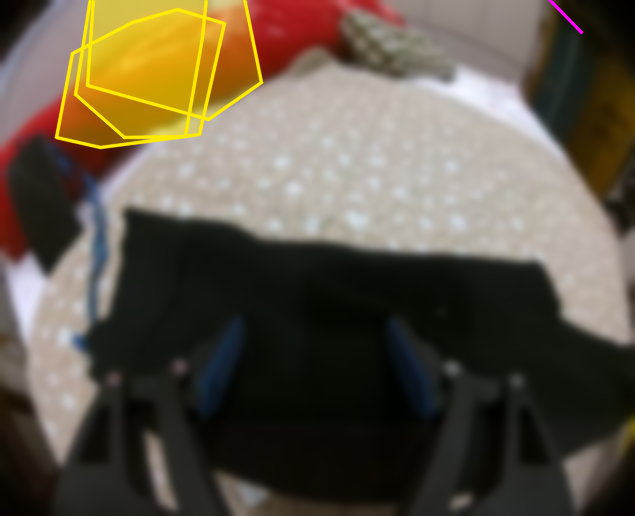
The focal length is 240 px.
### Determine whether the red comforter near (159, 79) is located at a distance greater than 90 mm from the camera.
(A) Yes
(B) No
A

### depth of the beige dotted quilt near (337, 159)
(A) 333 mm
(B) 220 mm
B

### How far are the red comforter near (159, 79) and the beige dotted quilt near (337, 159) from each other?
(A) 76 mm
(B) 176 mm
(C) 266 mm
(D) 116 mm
C

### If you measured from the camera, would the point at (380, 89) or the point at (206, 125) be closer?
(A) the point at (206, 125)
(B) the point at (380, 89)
A

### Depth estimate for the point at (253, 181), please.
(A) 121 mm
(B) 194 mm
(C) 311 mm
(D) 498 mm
B

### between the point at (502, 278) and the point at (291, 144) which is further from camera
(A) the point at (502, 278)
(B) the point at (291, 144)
B

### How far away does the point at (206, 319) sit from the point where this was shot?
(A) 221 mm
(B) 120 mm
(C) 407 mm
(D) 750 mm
B

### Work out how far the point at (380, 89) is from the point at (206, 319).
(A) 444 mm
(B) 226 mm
A

